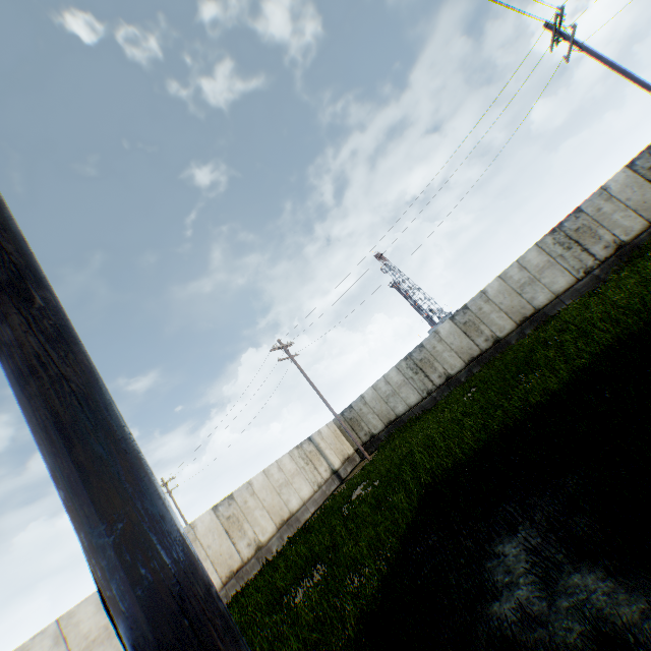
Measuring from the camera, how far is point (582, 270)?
17031mm

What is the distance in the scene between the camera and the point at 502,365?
14.6m

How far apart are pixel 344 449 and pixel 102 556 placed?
25.3 meters

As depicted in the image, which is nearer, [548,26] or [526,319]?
[548,26]

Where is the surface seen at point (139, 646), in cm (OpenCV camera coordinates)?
(-43, 74, 75)

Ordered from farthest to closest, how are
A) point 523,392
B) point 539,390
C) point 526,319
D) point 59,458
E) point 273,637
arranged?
point 526,319
point 523,392
point 539,390
point 273,637
point 59,458

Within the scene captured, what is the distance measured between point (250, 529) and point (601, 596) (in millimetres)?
16332

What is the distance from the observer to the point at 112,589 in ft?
2.58

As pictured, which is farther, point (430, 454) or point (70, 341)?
point (430, 454)

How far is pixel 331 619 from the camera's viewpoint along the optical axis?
18.2 ft

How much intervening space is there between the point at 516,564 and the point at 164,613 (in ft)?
16.5

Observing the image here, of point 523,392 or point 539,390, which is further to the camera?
point 523,392

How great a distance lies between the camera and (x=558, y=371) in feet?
26.6

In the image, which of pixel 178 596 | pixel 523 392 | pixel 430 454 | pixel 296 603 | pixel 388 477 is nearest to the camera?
pixel 178 596

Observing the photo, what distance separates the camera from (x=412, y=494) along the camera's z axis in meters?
8.48

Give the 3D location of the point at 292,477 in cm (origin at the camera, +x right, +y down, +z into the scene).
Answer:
(-201, 923, 1977)

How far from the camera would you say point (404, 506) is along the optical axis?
8141 millimetres

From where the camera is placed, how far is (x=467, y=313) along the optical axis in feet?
65.7

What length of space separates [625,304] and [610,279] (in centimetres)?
647

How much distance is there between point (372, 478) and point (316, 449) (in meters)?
8.59

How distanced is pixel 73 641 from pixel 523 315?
23444 mm

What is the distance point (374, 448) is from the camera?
24125 mm

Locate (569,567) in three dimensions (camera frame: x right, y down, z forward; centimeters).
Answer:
(267, 265, 357)
